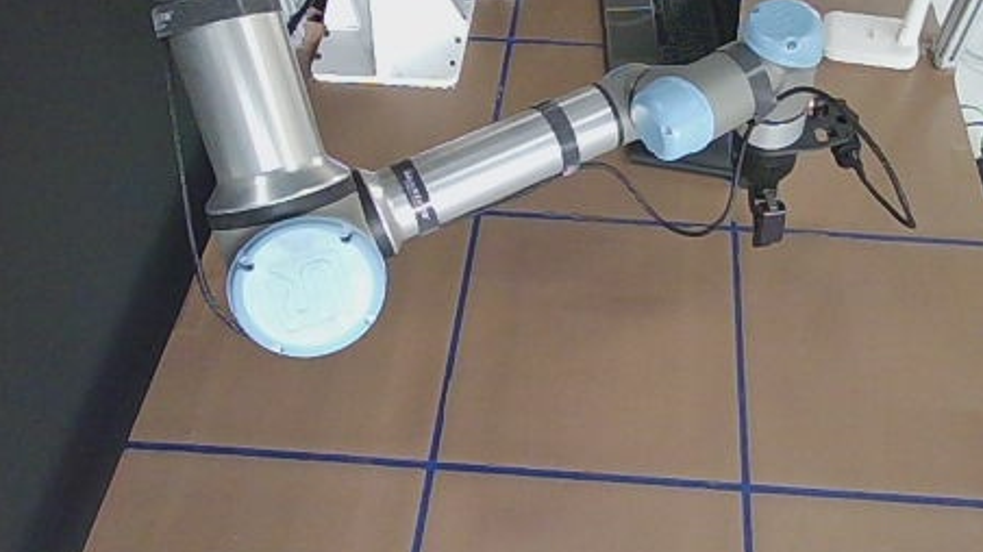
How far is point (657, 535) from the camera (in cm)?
97.5
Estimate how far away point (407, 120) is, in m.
1.361
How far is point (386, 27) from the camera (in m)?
1.376
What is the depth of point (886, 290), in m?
1.181
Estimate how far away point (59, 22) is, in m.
0.963
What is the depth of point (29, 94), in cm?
91.8
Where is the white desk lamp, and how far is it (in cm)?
(851, 40), 145.0 cm
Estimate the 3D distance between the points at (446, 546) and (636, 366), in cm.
33.6
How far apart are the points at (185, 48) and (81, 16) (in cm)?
54.2
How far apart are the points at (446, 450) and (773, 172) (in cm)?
53.7
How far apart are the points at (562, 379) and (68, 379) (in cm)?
65.2
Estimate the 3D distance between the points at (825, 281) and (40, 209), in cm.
103.7
